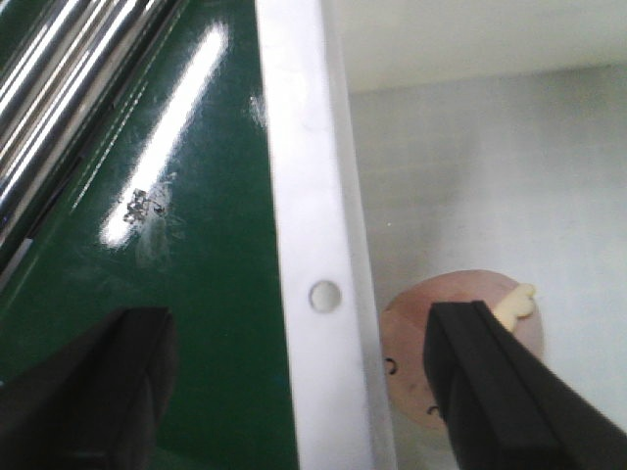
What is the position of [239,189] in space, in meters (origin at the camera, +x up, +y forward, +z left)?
(0.017, 0.354, 0.044)

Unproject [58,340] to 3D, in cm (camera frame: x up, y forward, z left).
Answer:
(-8.9, 33.9, 16.7)

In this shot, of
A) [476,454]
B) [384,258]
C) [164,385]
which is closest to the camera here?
[476,454]

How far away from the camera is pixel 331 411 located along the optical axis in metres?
0.107

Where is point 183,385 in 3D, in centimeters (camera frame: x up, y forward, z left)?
(-11.6, 32.7, 7.8)

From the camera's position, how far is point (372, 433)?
0.104 metres

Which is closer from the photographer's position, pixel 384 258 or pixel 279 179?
pixel 279 179

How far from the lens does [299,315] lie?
112 mm

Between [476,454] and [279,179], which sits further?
[279,179]

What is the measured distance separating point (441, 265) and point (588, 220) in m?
0.102

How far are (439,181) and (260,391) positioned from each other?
186 millimetres

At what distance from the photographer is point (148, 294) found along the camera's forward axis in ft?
1.117

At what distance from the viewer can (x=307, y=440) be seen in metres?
0.106

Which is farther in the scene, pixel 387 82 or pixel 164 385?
pixel 387 82

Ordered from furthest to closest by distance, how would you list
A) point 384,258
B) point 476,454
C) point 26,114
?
point 26,114 > point 384,258 > point 476,454

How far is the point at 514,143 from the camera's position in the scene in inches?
13.12

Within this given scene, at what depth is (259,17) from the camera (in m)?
0.128

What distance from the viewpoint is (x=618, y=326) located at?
0.983 ft

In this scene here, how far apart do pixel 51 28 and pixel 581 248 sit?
0.431 metres

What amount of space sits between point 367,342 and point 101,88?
34.2 cm

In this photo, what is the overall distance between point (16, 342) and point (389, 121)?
0.996 ft

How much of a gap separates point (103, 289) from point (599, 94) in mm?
375

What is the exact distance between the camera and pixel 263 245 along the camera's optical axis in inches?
13.51
